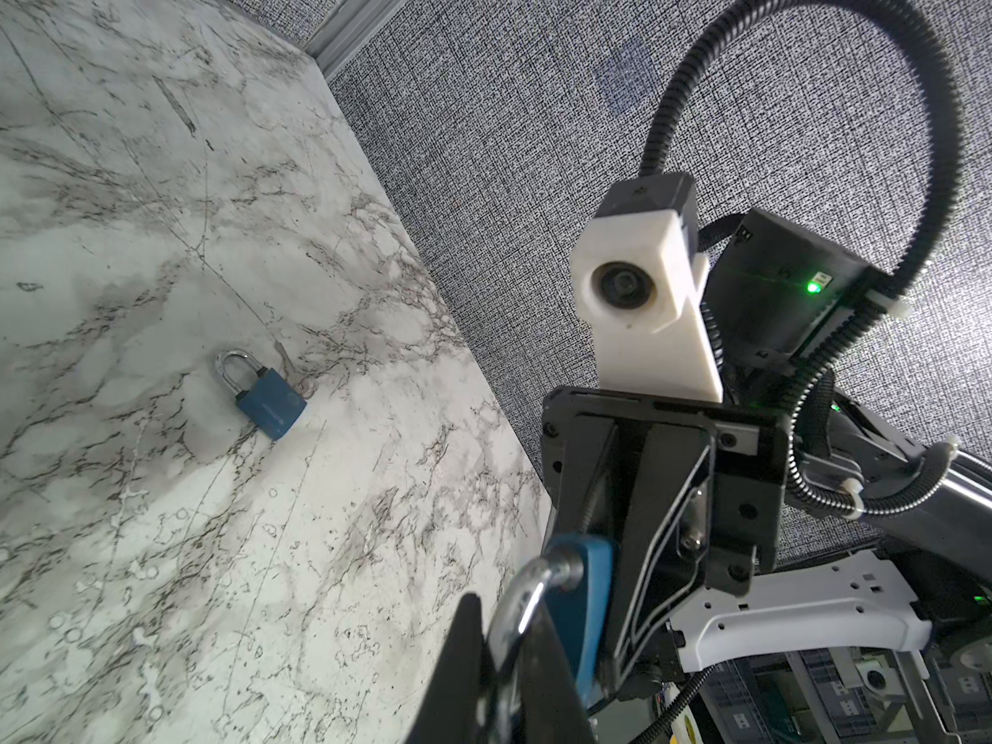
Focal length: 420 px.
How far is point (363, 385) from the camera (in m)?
0.390
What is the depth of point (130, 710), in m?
0.176
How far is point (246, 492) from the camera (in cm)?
25.5
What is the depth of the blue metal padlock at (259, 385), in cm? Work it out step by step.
Physical size ≈ 3.4 cm
Edge pixels: (238, 407), (275, 370)
Apparent size = √((275 - 238)² + (407 - 370)²) = 52 px
Distance = focal length · physical size / apparent size = 420 · 3.4 / 52 = 27.5 cm
